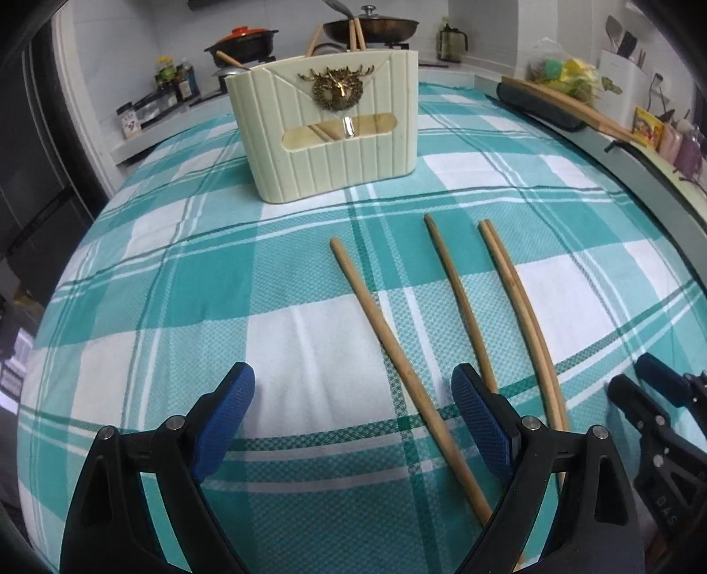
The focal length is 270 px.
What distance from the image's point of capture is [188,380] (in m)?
0.13

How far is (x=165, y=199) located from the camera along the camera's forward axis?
0.27 meters

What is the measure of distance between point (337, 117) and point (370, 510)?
0.24 metres

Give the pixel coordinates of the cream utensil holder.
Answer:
[327,128]

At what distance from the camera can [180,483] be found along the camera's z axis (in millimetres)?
44

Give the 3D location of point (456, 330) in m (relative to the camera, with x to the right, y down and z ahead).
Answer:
(0.056, 0.020, 0.138)

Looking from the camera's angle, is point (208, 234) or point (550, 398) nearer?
point (550, 398)

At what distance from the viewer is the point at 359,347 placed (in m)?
0.14

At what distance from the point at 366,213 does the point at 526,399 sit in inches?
6.58

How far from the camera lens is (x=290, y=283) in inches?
6.59

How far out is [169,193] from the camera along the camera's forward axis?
0.28m

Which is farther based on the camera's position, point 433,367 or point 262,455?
point 433,367

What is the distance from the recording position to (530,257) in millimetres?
165

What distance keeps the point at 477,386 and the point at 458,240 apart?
11.7 cm

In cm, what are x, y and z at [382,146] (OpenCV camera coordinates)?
(2.7, -12.5, 20.8)

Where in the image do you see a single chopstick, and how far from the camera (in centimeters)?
(398, 367), 12.6 centimeters

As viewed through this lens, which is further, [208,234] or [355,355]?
[208,234]

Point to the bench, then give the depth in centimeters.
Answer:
(199,274), 18.1 centimeters

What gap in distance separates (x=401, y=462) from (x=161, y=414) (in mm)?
131

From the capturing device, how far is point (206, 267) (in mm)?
185
